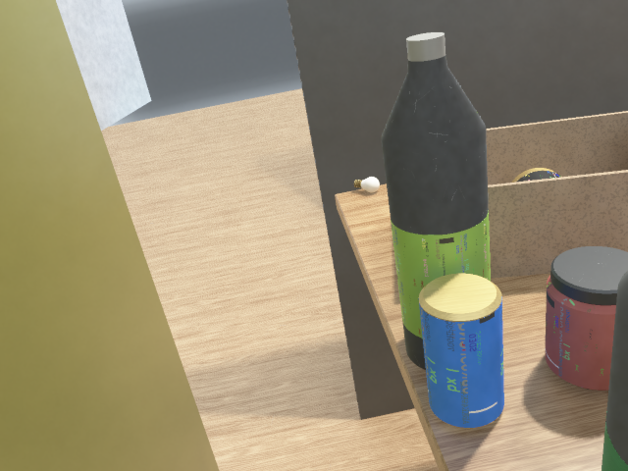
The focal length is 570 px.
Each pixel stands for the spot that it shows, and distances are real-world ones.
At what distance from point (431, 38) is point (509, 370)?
316 millimetres

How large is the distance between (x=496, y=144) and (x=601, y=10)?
52.4 cm

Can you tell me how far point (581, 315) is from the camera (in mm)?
473

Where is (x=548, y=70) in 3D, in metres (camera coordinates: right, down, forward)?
(0.471, -0.333, 1.148)

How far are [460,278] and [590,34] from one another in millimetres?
883

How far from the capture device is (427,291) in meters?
0.472

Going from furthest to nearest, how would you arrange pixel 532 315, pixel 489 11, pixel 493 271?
pixel 489 11 > pixel 493 271 > pixel 532 315

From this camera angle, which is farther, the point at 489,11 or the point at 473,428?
the point at 489,11

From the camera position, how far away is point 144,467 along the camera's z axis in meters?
0.793

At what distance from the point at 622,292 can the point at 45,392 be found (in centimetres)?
51.9

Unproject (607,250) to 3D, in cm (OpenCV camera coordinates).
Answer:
(26.2, 1.4, 50.8)

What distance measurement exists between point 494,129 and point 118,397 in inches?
24.66

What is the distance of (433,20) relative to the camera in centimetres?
107.9

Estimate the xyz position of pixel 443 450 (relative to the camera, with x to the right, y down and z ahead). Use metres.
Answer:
(0.108, 0.180, 0.478)

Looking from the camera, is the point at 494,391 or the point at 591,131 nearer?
the point at 494,391

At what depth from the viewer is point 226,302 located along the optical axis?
6.971ft

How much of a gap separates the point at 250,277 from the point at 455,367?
1839mm

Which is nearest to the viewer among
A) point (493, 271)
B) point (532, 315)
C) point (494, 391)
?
point (494, 391)

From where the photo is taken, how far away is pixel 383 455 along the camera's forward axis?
1.388m

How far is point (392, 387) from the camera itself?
146.5 cm

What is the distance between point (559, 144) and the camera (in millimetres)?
800

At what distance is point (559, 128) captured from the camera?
0.789 m
